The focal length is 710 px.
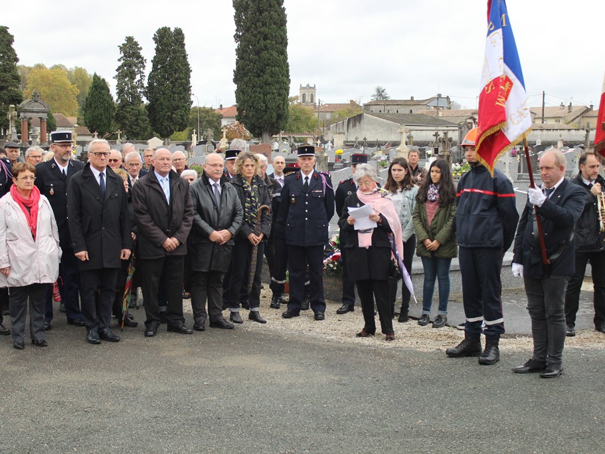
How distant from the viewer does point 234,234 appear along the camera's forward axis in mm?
8205

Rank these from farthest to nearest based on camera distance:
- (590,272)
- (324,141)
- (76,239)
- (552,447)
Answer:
1. (324,141)
2. (590,272)
3. (76,239)
4. (552,447)

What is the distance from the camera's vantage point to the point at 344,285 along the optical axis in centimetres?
940

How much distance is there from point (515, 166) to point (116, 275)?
16.1 meters

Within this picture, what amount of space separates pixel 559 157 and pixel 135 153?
19.4 feet

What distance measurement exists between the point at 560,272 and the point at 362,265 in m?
2.15

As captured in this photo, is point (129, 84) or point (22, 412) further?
point (129, 84)

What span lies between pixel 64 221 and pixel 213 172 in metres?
1.80

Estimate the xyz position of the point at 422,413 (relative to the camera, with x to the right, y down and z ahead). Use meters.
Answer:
(0.88, 1.36, 5.21)

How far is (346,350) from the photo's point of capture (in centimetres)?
700

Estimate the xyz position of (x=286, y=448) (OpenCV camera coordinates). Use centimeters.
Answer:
(-10, 142, 456)

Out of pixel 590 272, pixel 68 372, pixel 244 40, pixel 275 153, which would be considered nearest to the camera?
pixel 68 372

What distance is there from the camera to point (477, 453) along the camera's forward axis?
4.47 m

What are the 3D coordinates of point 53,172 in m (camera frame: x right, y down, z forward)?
(-2.91, -0.64, 8.27)

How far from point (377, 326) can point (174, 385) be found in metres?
3.13

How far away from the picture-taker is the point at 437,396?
559cm

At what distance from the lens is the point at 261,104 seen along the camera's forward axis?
54821 millimetres

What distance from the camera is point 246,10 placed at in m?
55.0

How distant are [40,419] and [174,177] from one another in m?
3.46

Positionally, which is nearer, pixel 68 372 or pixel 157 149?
pixel 68 372

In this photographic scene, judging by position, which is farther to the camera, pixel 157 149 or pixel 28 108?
pixel 28 108

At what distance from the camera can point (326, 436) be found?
15.6 ft

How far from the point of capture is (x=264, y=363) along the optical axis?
6509 millimetres
